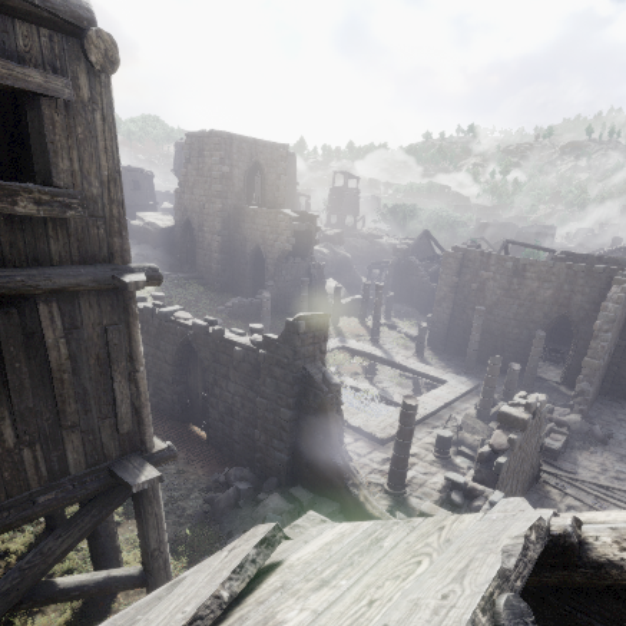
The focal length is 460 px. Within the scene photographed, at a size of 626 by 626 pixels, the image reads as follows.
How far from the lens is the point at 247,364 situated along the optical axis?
13820 mm

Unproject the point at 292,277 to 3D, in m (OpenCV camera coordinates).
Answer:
(-1.31, -2.33, 32.75)

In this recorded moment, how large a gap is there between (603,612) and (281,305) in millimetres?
30388

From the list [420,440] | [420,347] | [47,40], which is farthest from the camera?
[420,347]

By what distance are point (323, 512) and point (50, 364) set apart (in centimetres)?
835

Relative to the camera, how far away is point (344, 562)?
275 cm

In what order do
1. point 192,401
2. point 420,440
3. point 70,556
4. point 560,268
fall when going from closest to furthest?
point 70,556
point 192,401
point 420,440
point 560,268

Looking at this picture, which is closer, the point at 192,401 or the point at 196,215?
the point at 192,401

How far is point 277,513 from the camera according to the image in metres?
11.4

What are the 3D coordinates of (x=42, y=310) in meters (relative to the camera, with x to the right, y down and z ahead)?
(-3.15, 0.00, 5.58)

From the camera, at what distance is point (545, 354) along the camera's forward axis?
30.1 meters

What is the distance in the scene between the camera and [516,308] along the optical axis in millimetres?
27297

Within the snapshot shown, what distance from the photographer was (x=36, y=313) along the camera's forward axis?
18.3ft

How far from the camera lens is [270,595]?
262 centimetres

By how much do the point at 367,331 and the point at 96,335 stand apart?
28055 mm

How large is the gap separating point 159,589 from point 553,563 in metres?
2.60

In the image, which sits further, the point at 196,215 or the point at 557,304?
the point at 196,215

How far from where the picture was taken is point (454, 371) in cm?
2672

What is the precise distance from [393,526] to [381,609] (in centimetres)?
114

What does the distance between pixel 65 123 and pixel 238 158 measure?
29148 mm

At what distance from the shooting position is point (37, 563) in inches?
234

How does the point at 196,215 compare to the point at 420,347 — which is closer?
the point at 420,347

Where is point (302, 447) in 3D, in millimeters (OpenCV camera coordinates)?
(-264, 3855, 12660)
